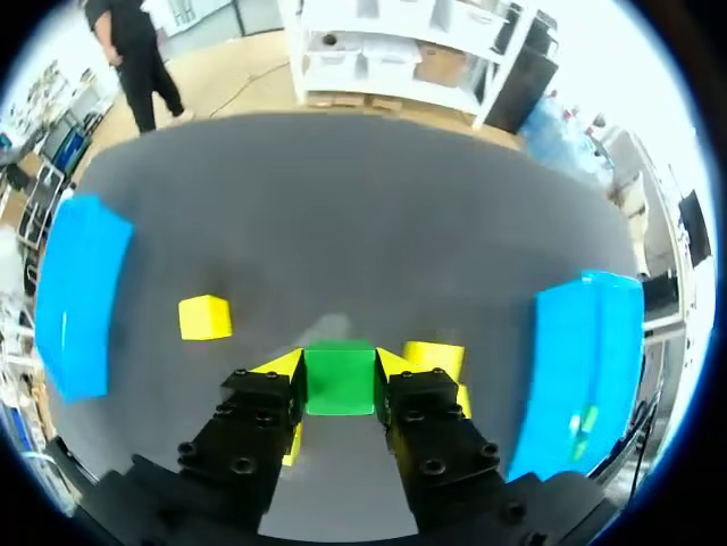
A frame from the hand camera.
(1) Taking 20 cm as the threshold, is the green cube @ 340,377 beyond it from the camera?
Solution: no
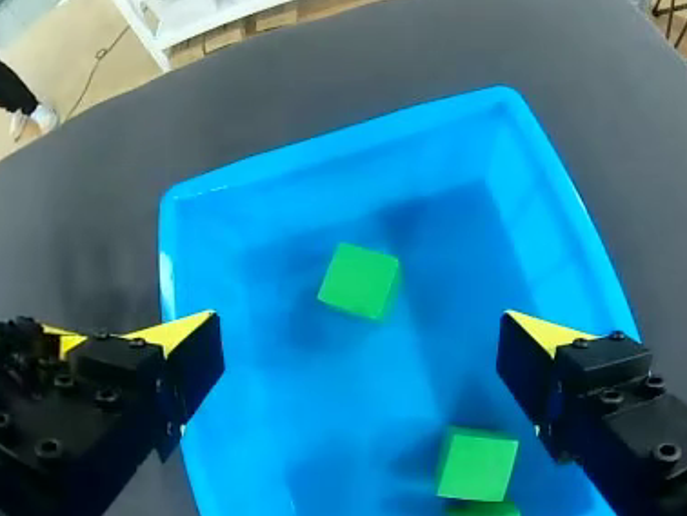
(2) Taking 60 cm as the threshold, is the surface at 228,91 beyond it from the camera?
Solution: no
